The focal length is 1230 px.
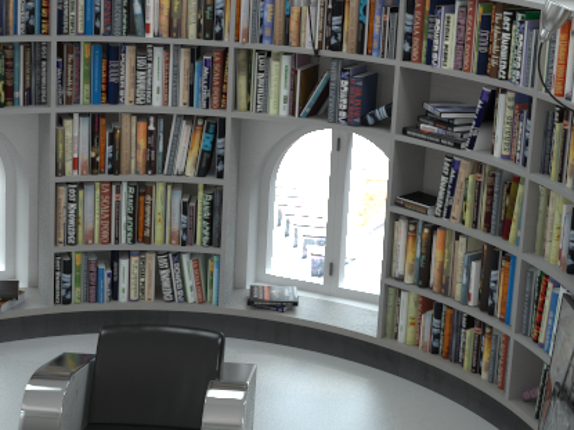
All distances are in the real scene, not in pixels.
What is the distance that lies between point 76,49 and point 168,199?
96 centimetres

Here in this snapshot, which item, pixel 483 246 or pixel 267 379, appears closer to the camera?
pixel 483 246

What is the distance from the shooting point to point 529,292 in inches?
224

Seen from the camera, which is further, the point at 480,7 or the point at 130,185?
the point at 130,185

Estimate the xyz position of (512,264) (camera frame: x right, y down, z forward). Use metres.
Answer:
(1.06, 0.23, 5.80)

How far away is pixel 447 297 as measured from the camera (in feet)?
20.4

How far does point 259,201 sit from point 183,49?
1.10m

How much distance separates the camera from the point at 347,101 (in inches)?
251

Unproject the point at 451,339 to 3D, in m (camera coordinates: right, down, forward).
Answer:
(0.84, 0.63, 6.27)

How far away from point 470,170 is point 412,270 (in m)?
0.65

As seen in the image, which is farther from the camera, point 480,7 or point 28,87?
point 28,87

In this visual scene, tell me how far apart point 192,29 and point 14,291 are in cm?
172

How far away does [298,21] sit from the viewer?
251 inches

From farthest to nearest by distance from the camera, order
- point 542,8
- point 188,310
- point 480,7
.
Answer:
point 188,310
point 480,7
point 542,8

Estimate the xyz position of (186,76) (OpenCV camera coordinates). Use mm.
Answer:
(-546, -749, 6603)

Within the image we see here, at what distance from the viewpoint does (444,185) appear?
20.1ft

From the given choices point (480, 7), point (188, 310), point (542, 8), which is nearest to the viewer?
point (542, 8)

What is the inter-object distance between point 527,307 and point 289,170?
934 inches

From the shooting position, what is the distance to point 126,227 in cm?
684

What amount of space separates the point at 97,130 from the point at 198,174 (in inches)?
23.5

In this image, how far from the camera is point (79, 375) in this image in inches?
191

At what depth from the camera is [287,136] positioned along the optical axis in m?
7.03

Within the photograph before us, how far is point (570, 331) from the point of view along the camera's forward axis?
5125 millimetres
